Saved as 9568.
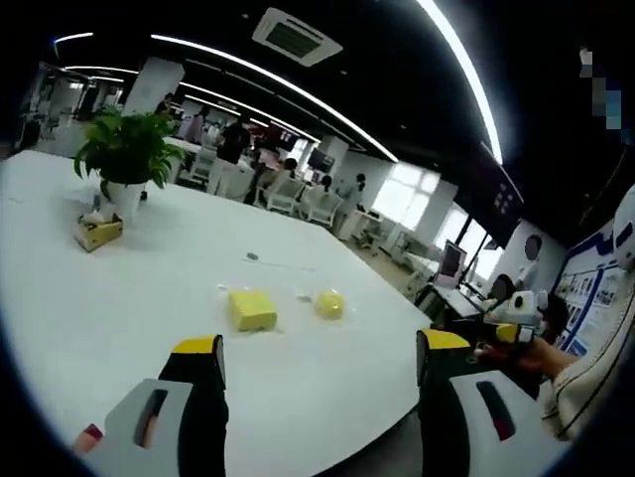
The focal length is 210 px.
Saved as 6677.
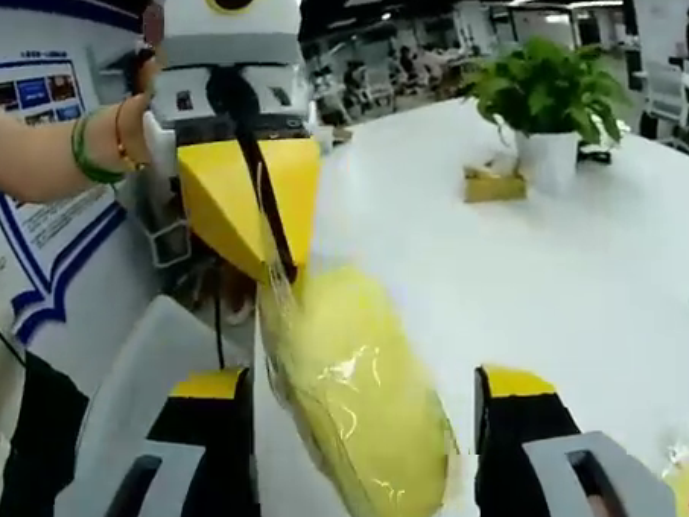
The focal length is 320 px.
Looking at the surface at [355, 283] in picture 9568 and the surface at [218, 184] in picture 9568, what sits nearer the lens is the surface at [355, 283] in picture 9568.
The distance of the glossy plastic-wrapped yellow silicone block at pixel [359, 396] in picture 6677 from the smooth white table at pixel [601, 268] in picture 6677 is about 0.48 m.
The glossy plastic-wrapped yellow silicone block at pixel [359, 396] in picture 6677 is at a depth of 0.07 m.
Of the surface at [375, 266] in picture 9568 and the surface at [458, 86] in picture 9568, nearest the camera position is the surface at [458, 86] in picture 9568.
